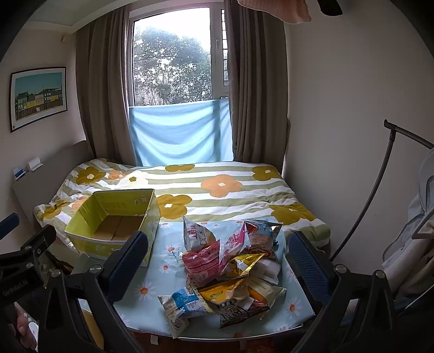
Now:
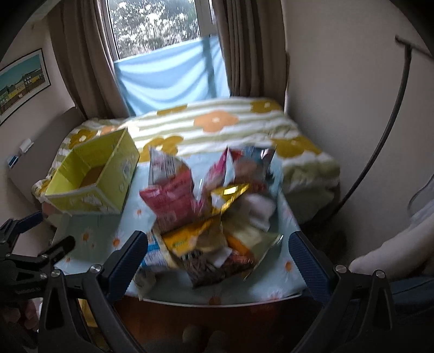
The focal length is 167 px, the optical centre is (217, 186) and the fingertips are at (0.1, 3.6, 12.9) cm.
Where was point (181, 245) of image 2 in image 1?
[219, 296]
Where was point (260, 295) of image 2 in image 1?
[272, 329]
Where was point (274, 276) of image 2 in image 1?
[281, 315]
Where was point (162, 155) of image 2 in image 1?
[194, 225]
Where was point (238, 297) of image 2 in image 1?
[256, 331]
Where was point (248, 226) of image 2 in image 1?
[263, 281]
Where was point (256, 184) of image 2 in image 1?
[267, 251]
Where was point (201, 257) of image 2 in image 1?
[236, 303]
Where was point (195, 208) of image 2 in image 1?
[219, 268]
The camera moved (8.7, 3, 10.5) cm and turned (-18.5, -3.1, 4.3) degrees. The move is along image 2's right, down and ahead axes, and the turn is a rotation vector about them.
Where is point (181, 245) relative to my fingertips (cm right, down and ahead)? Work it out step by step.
In image 1: (219, 296)
Lens distortion: significant, but it mostly cancels in the depth
Corrected for the turn = (219, 296) rotated by (18.5, 3.1, -4.3) degrees = (233, 230)
Disparity in x = 233 − 181 = 52 px
Pixels from centre = 233 − 217 = 16 px
Depth = (focal length × move right − pixels from centre × move ahead) / disparity = (167 × 8.7 − 16 × 10.5) / 52 = (1452.9 − 168) / 52 = 1284.9 / 52 = 24.7 cm
Right of the camera ≈ -5.6 cm
Down from the camera ≈ 9.3 cm
From the fingertips = (right, down, depth) − fingertips = (-5.6, 9.3, 24.7) − (0.1, 3.6, 12.9) = (-5.7, 5.7, 11.8) cm
Would the fingertips close on that exact spot? no
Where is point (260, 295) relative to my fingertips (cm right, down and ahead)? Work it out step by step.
In image 1: (272, 329)
Lens distortion: too large to triangulate
Estimated depth ≈ 23.1 cm
Right of the camera ≈ 7.1 cm
Down from the camera ≈ 18.2 cm
From the fingertips = (right, down, depth) − fingertips = (7.1, 18.2, 23.1) − (0.1, 3.6, 12.9) = (7.0, 14.6, 10.2) cm
Would the fingertips close on that exact spot? no
